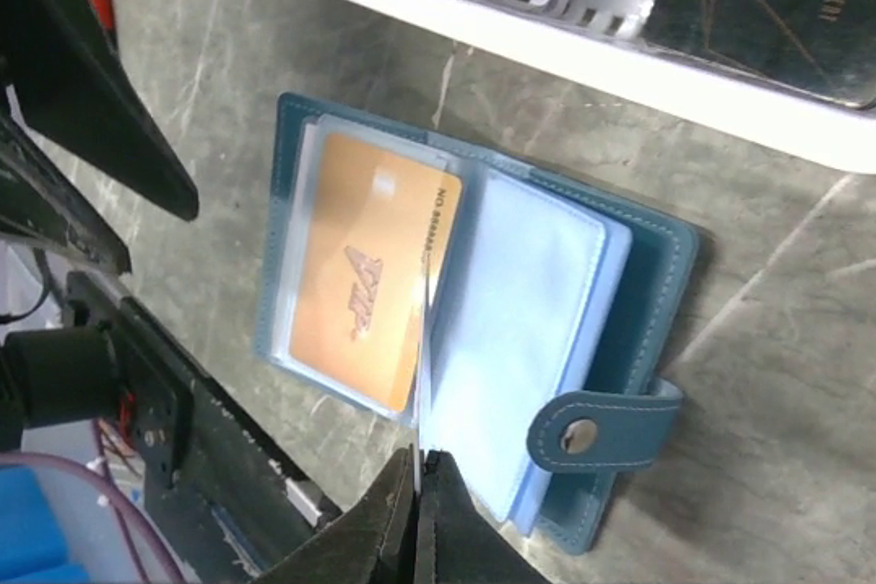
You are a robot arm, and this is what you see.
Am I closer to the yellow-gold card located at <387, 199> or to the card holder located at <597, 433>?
The card holder.
